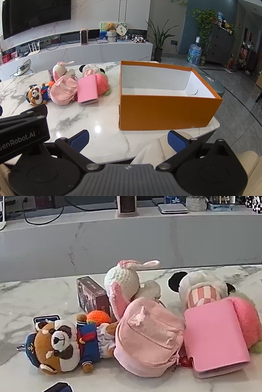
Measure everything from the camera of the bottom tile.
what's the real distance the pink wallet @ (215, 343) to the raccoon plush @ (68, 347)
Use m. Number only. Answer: 0.191
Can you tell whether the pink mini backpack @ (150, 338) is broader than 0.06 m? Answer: yes
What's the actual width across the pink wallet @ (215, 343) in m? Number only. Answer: 0.079
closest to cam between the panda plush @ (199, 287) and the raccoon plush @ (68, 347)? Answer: raccoon plush
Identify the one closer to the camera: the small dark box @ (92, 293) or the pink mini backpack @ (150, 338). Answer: pink mini backpack
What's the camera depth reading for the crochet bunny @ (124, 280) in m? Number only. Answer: 0.467
